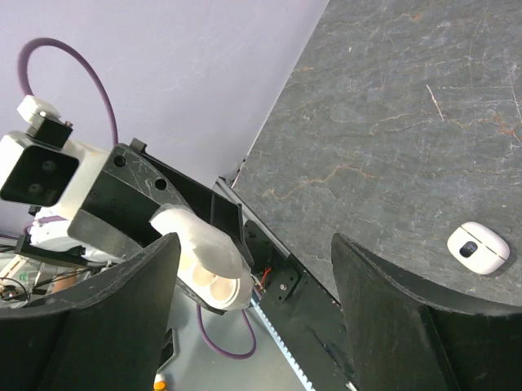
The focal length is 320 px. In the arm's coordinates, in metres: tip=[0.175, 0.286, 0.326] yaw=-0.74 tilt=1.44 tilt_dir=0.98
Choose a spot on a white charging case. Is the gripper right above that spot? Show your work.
White charging case: at (479, 248)
Going straight down, the gripper lands at: (484, 310)
Gap right in the image ≈ 0.020 m
Gap up in the image ≈ 0.056 m
Image right, in the arm's axes = (cos(yaw), sin(yaw)) = (cos(-0.74), sin(-0.74)) = (0.738, -0.674)
Image up, in the arm's axes = (-sin(yaw), cos(yaw)) = (0.674, 0.738)
Move = gap right * image right + gap up * image up = 0.020 * (0.738, -0.674) + 0.056 * (0.674, 0.738) = (0.053, 0.028) m
Goal = tip + move = (0.175, 0.286) + (0.053, 0.028) = (0.228, 0.314) m
Length of the move = sqrt(0.053^2 + 0.028^2) = 0.060 m
Lined up (within 0.02 m)? 0.060 >= 0.02, so no
